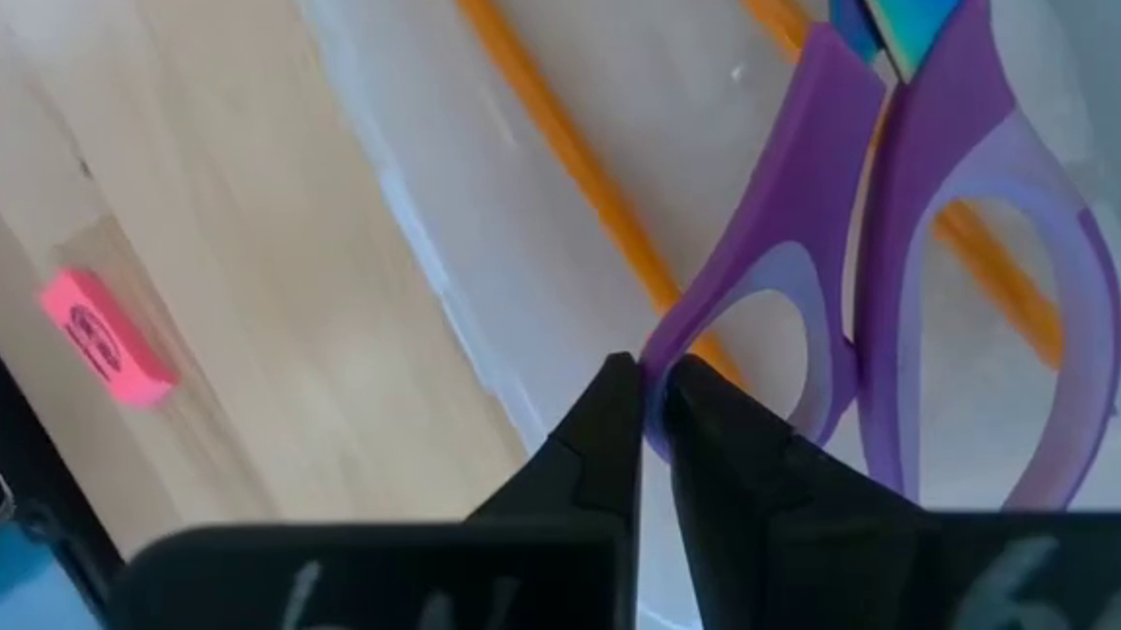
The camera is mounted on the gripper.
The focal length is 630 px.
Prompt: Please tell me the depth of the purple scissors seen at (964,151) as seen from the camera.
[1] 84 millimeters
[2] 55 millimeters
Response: [1] 84 millimeters

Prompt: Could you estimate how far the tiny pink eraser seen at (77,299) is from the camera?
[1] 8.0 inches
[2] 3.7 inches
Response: [1] 8.0 inches

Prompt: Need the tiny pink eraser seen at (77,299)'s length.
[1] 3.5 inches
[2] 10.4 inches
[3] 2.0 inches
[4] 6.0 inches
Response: [3] 2.0 inches

